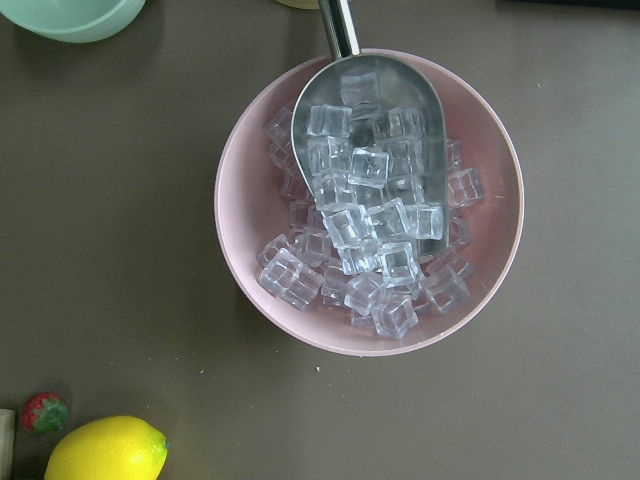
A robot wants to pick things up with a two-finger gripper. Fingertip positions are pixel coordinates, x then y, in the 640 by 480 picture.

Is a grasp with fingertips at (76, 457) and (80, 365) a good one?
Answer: No

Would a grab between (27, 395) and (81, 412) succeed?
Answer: Yes

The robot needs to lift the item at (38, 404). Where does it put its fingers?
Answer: [[39, 379], [67, 438]]

